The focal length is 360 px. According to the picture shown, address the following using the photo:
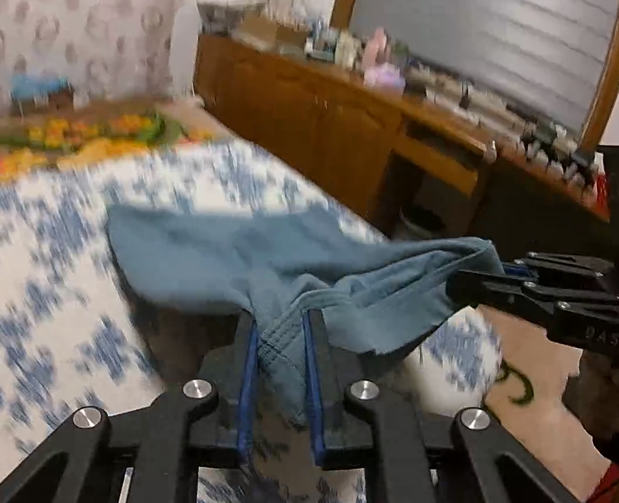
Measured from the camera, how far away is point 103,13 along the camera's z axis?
54.86 inches

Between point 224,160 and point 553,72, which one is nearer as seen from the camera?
point 224,160

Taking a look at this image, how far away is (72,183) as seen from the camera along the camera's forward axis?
349 mm

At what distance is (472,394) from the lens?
10.60 inches

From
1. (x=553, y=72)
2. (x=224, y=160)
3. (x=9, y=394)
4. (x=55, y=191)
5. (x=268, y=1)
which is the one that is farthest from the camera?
(x=268, y=1)

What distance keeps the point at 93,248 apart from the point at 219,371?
0.27m

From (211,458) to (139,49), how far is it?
7.249 feet

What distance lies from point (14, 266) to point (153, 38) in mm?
2006

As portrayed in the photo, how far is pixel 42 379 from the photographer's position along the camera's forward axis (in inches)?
7.15

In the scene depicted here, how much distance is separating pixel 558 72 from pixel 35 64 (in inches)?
98.58

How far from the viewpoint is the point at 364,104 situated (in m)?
1.37

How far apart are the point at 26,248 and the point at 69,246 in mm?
46

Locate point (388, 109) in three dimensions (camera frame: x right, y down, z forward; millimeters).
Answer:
(313, -541, 1298)

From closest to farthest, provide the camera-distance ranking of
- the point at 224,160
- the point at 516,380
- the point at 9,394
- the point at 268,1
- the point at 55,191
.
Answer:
the point at 9,394
the point at 55,191
the point at 224,160
the point at 516,380
the point at 268,1

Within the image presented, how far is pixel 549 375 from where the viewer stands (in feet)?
1.89

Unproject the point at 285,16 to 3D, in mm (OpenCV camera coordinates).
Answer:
(-117, -1354, 1773)

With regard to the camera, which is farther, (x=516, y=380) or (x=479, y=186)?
(x=479, y=186)

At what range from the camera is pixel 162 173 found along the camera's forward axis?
0.41m

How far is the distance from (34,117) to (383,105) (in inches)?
53.25

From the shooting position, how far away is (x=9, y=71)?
1.19 meters

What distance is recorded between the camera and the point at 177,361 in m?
0.23

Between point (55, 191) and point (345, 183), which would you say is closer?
point (55, 191)

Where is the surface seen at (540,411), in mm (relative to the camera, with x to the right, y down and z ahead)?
(413, 285, 501)
